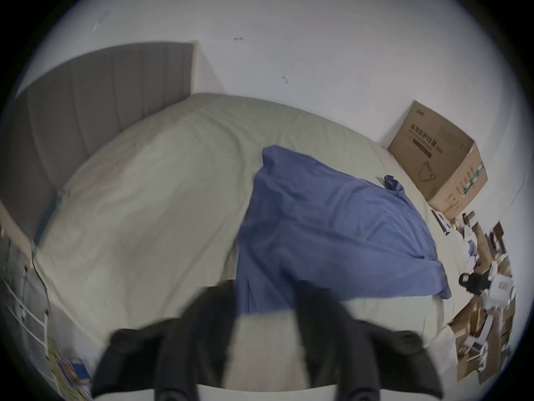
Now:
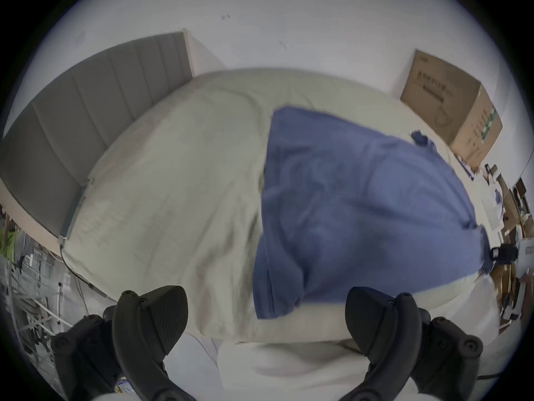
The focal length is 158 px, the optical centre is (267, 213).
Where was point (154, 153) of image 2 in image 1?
[129, 187]
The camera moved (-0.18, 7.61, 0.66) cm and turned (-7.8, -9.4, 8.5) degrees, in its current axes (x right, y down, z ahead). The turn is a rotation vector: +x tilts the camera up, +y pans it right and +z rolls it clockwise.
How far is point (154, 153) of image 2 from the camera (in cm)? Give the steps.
Same point in image 1: (129, 187)
Lens distortion: too large to triangulate
Depth ~ 25.5 cm
